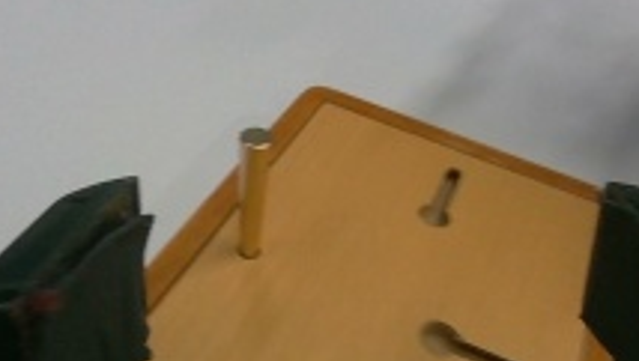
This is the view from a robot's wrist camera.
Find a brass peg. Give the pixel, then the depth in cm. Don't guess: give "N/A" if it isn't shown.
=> (252, 192), 16.4 centimetres
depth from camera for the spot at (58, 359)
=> Its depth is about 7.0 centimetres.
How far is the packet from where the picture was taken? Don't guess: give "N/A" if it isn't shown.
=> N/A
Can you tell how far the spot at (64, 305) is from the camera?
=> The spot at (64, 305) sits about 7.1 centimetres away.
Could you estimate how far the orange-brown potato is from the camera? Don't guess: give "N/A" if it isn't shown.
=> N/A
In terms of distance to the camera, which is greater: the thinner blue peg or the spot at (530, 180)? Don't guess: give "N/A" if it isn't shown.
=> N/A
